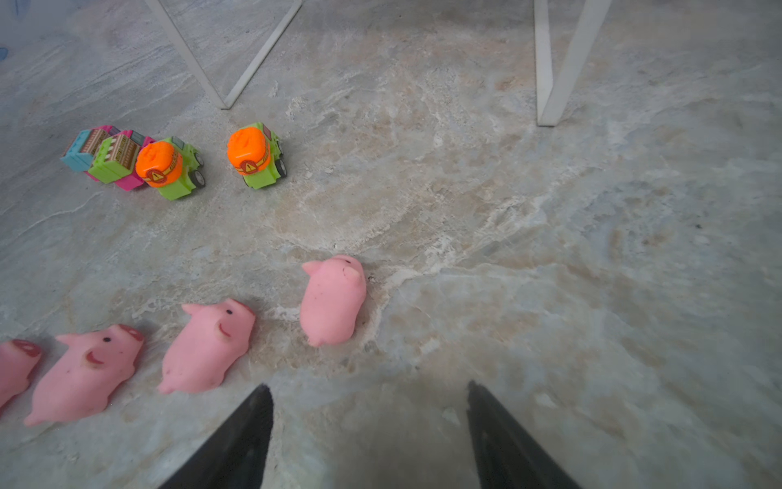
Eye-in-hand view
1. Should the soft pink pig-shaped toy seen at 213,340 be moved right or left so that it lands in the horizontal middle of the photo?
Right.
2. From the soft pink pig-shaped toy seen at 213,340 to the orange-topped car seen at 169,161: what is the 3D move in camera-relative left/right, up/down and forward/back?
Left by 65 millimetres / up by 99 millimetres / forward by 60 millimetres.
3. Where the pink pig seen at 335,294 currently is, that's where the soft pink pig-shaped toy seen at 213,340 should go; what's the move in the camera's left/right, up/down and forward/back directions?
Right by 60 millimetres / up by 21 millimetres / forward by 1 millimetre.
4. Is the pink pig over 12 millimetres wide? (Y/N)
Y.
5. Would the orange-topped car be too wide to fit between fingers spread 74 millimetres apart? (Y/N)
N.
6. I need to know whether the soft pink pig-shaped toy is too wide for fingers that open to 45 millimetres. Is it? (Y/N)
N.
